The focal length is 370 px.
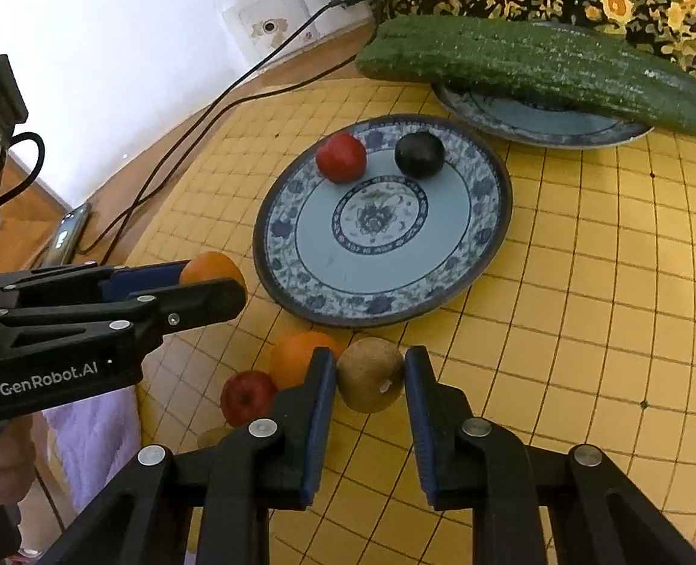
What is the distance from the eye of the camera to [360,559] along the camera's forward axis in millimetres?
127

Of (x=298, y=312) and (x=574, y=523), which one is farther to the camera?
(x=298, y=312)

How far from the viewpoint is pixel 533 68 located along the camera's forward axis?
16.1 cm

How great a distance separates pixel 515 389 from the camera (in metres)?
0.141

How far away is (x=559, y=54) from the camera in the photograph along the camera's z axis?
0.156 metres

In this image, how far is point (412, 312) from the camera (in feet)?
0.519

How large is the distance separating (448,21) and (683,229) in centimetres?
20.4

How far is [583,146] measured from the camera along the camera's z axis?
16.0cm

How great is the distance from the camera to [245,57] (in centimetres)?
36.7

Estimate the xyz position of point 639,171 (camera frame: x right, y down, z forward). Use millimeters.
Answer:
(171, -64, 161)

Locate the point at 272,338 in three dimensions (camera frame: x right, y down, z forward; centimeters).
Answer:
(-4.1, 3.1, 19.7)

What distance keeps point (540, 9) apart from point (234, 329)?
1.159 ft

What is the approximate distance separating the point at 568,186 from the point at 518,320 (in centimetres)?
8.8

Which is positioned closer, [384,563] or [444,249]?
[384,563]

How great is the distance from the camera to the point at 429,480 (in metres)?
0.068

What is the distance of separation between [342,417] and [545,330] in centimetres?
10.0

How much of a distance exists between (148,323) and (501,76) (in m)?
0.215

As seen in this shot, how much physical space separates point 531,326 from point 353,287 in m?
0.089

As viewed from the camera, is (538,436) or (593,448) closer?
(593,448)

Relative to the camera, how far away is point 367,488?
143mm

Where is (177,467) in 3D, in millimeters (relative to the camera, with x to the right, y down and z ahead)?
(-38, 41, 68)

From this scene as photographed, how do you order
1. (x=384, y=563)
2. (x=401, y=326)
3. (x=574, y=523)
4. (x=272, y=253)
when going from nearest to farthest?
(x=574, y=523) < (x=384, y=563) < (x=401, y=326) < (x=272, y=253)

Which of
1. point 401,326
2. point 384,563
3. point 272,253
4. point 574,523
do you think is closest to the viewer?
point 574,523
